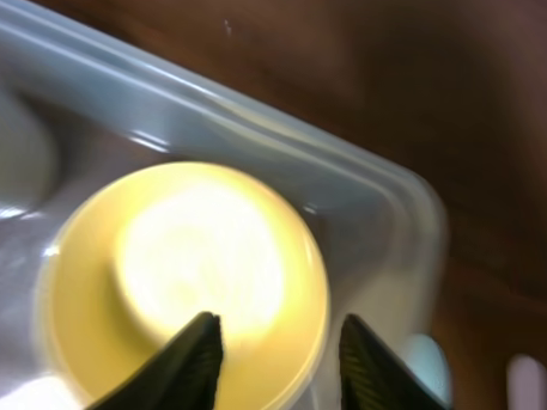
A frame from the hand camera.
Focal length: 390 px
Operator: Distance between the spot at pixel (164, 43) and the spot at pixel (196, 104) please
Answer in cm. Round it. Tell me briefly.
Robot: Estimated: 4 centimetres.
Operator: Pick the nearer of the spot at pixel (456, 159) and the spot at pixel (196, 104). Tell me briefly.
Robot: The spot at pixel (196, 104), it seems.
Operator: How far is the spot at pixel (429, 276) from where the picture was taken, in cm? Round it. Answer in a sentence.
Robot: I'd estimate 24 centimetres.
Operator: From where this photo was taken, how far away is the spot at pixel (29, 323), in cm? Round it. Answer in a sentence.
Robot: That's 20 centimetres.
Operator: What's the camera's distance to the spot at pixel (371, 10), in cm? Round it. Tell me briefly.
Robot: Estimated at 23 centimetres.
Operator: The spot at pixel (24, 236) — depth, in cm? Round it. Answer in a sentence.
Robot: The depth is 20 centimetres.
